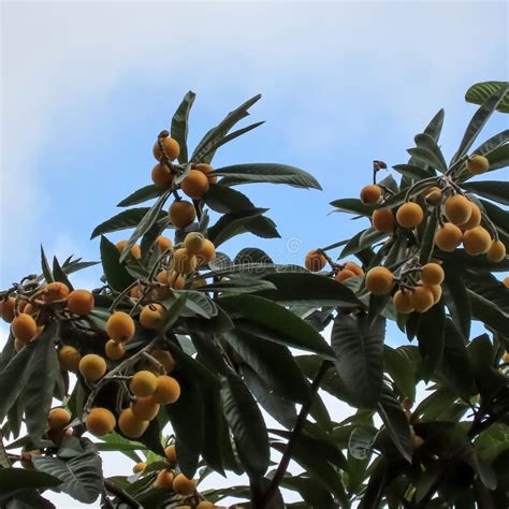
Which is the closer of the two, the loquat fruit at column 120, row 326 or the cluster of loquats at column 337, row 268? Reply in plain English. Checking the loquat fruit at column 120, row 326 against the cluster of loquats at column 337, row 268, the one with less depth is the loquat fruit.
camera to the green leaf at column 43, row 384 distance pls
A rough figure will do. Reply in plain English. The estimated depth of the green leaf at column 43, row 384 from the camera is 1.7 m.
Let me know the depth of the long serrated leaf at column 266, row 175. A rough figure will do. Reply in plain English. The distance from the camera to the long serrated leaf at column 266, row 175 is 1.9 m.
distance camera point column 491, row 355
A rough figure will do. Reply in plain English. The distance from the camera to point column 491, row 355 is 2.0 m.
